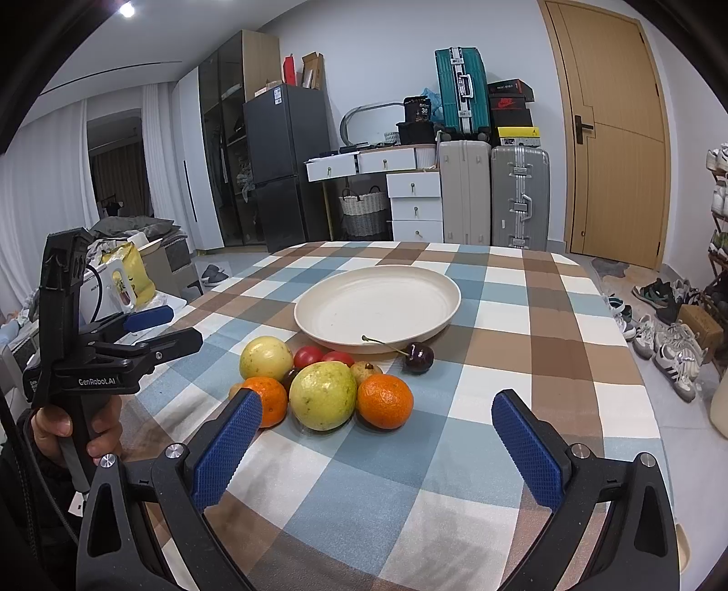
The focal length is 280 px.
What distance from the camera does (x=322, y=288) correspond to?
0.376m

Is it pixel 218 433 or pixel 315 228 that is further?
pixel 315 228

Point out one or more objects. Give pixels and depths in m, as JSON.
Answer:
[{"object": "cream plate", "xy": [448, 283], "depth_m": 0.356}, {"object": "dark cherry", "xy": [419, 357], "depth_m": 0.245}]

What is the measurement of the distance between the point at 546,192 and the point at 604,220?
3.255 feet

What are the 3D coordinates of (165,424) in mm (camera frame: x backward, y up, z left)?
(-204, -111, 213)

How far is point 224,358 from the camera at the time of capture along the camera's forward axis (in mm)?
296

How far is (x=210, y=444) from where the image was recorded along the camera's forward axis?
0.067m

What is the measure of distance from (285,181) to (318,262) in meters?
2.009

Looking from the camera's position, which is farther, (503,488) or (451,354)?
(451,354)

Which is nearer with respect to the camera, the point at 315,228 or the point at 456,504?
the point at 456,504

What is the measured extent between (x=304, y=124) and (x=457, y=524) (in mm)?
2687

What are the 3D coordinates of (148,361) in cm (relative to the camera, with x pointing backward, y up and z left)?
(-13.3, -3.1, 14.8)

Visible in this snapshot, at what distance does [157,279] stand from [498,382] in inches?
59.45

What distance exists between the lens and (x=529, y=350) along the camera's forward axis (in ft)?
0.846

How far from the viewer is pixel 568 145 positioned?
154.1 cm

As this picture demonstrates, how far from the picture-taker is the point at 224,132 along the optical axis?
2.299 meters

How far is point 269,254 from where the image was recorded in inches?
106.10

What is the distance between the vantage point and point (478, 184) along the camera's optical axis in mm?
1505
